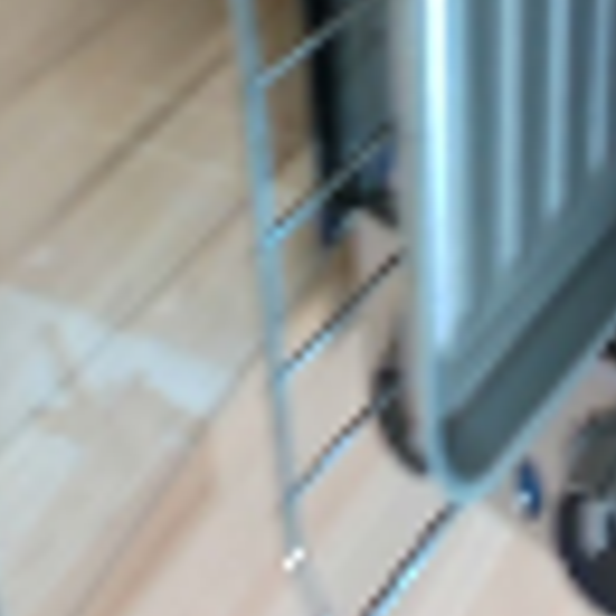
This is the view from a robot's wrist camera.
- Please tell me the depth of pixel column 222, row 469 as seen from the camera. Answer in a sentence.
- The distance between the lens and pixel column 222, row 469 is 15.4 inches.
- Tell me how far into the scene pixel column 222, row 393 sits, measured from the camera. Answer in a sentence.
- Pixel column 222, row 393 has a depth from the camera of 14.7 inches.
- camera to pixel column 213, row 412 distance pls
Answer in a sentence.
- Measured from the camera, pixel column 213, row 412 is 14.6 inches away.
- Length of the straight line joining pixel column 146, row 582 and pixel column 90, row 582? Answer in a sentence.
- The distance from pixel column 146, row 582 to pixel column 90, row 582 is 1.2 inches.
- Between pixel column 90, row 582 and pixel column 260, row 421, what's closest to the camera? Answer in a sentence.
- From the camera's viewpoint, the closer of pixel column 90, row 582 and pixel column 260, row 421 is pixel column 90, row 582.
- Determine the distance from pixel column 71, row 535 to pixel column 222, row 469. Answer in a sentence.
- A string stretched from pixel column 71, row 535 to pixel column 222, row 469 would measure 2.7 inches.
